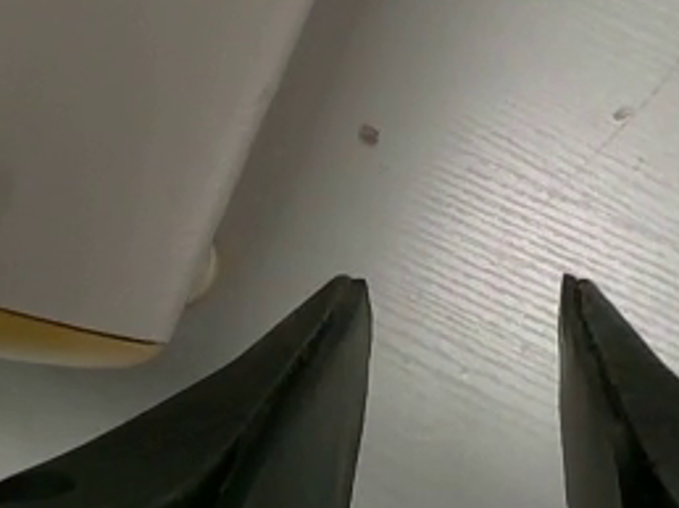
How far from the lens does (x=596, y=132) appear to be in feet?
0.949

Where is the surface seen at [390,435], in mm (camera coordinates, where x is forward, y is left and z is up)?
(288, -15, -50)

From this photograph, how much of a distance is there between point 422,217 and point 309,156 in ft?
0.124

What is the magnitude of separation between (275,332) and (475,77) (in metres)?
0.192

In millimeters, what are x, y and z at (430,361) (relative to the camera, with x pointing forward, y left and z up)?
(289, -26, -30)

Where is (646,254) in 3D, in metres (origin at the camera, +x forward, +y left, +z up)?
(0.282, -0.086, 0.000)

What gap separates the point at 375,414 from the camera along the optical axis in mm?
290

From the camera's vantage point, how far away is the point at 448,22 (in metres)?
0.302

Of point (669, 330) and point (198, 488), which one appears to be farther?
point (669, 330)

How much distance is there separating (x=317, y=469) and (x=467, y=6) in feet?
0.707

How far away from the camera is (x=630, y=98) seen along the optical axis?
0.948 ft

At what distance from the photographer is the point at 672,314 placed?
278 mm

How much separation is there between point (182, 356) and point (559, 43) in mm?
140

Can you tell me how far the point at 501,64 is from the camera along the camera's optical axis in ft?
0.975

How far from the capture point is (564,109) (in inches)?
11.50

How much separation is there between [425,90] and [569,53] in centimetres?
4.4

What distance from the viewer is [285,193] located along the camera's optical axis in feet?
0.996

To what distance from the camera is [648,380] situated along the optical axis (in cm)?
10.1

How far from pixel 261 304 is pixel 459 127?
0.247 feet
